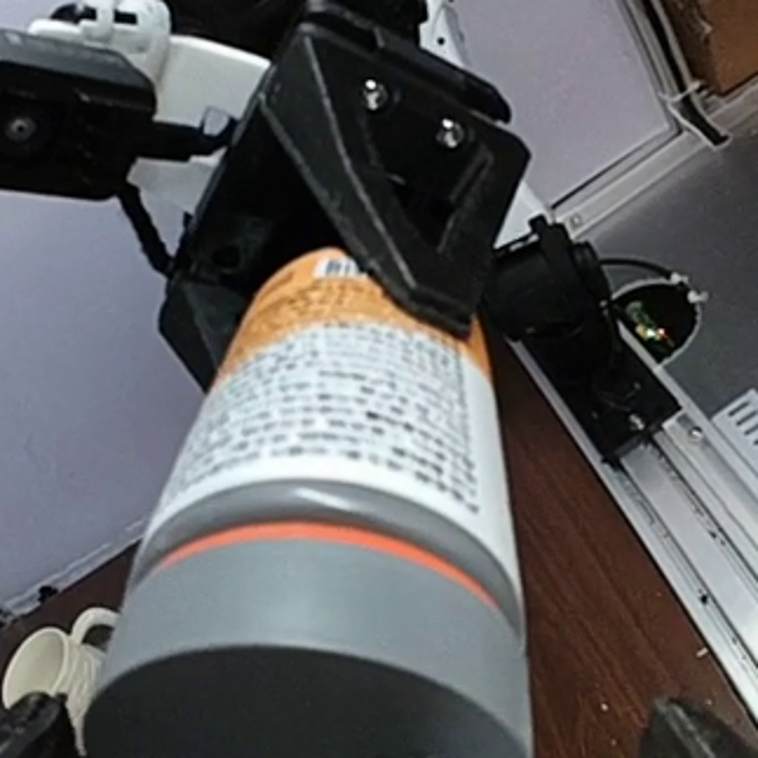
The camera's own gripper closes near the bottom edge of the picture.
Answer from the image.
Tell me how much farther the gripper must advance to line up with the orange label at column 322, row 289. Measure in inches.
Around 2.6 inches forward.

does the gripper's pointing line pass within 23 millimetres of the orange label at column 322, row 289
No

